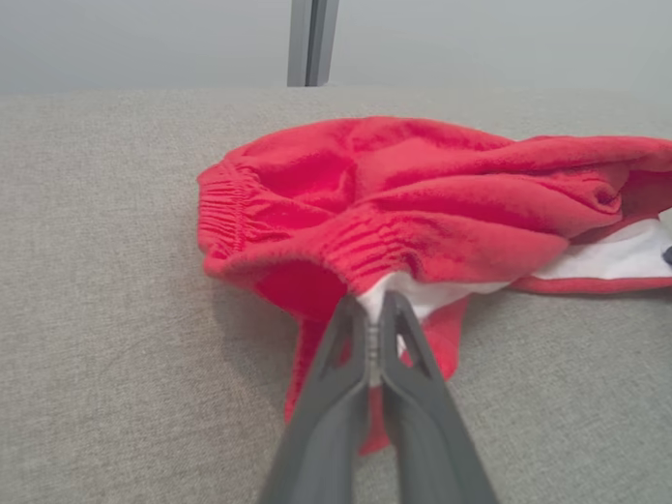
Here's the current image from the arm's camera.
Query: Give the depth of pixel (211, 486) relative to the camera. Measure in cm.
Result: 14.8 cm
Query: pixel (271, 19) further from lens than pixel (333, 139)
Return a boolean.
Result: true
Query: Which one is less deep in the scene, pixel (171, 265) or pixel (569, 411)?
Result: pixel (569, 411)
Query: Compared with pixel (185, 213), is pixel (83, 58) closer to the camera? Return a boolean.
Result: false
Query: What's the 3D distance pixel (333, 139) to pixel (171, 265), in cm?
Result: 10.2 cm
Query: Roughly how far is pixel (83, 58) from pixel (271, 19) in the actual scene, in cm?
Result: 22.6 cm
